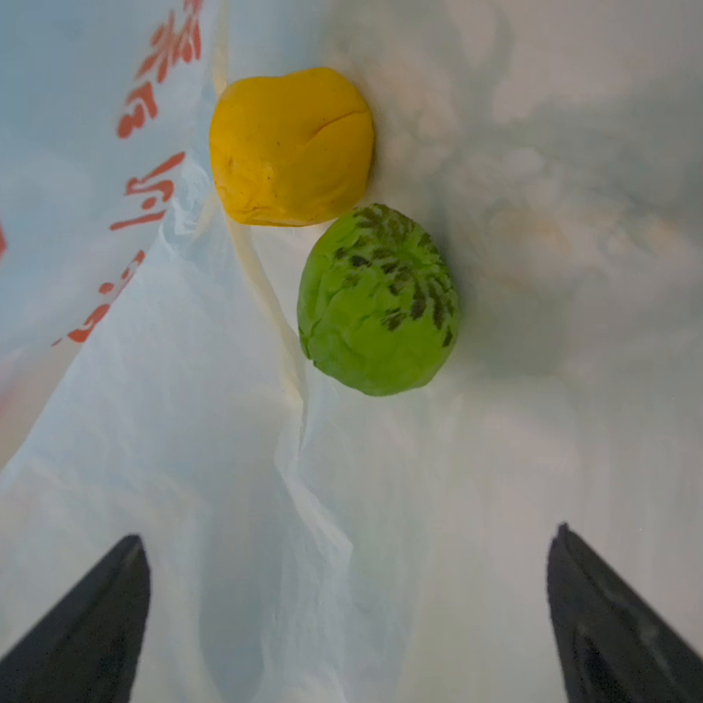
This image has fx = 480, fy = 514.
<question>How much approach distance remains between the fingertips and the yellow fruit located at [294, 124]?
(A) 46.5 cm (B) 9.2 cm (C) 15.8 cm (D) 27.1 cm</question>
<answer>(C)</answer>
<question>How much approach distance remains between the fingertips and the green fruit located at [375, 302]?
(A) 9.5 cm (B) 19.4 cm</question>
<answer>(A)</answer>
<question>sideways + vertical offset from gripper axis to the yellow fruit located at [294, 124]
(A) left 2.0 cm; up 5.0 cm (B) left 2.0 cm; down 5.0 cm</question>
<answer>(A)</answer>
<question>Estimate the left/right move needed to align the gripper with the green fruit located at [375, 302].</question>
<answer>Right 1.4 cm</answer>
